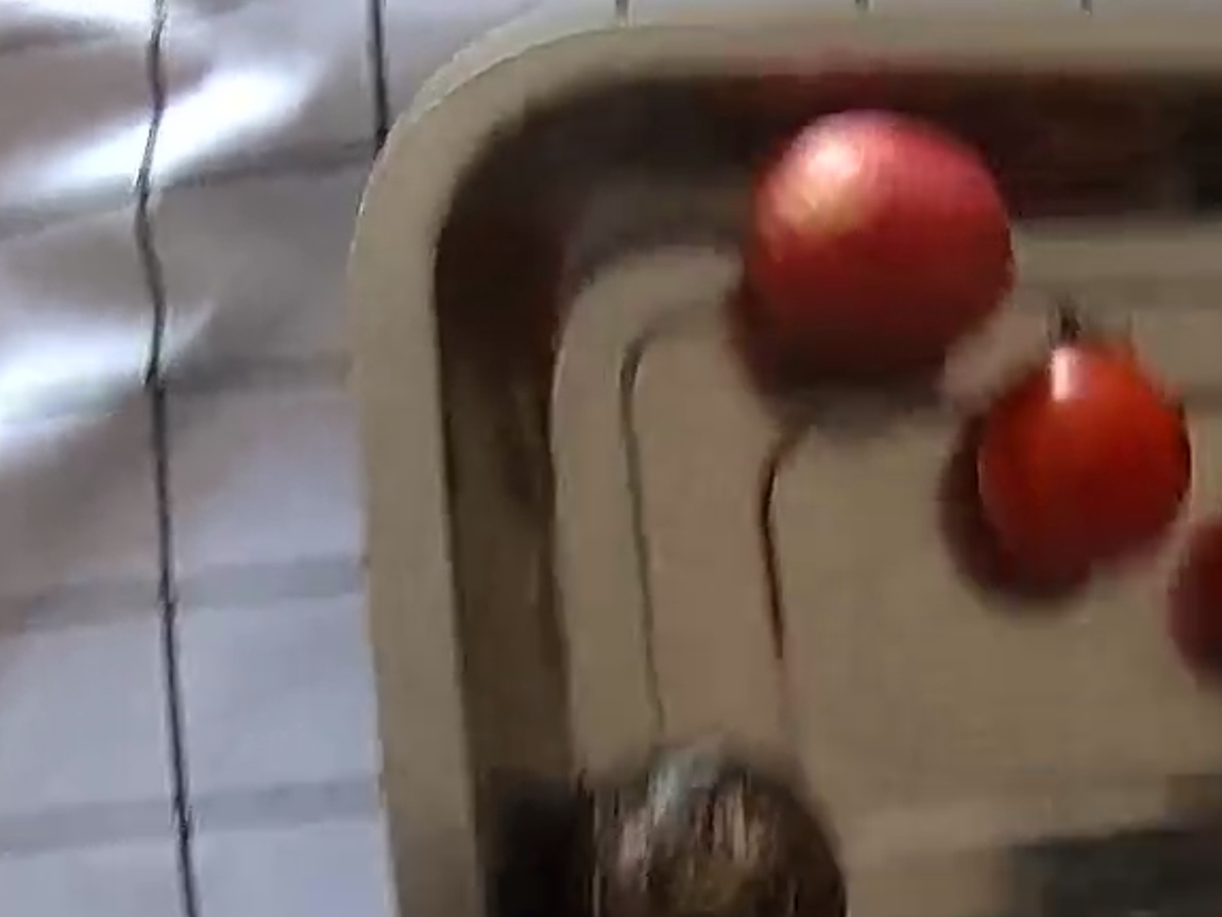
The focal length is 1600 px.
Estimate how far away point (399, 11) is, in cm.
24.7
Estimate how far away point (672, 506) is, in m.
0.26
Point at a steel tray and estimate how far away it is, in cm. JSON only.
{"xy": [628, 553], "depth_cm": 25.2}
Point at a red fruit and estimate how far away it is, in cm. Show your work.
Pixel: (875, 254)
Edges: (879, 114), (879, 374)
Apparent size = 374 − 114 = 260 px
Real size ≈ 4.0 cm
Depth = focal length × real size / apparent size = 1600 × 4.0 / 260 = 24.6 cm
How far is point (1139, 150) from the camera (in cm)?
25.2
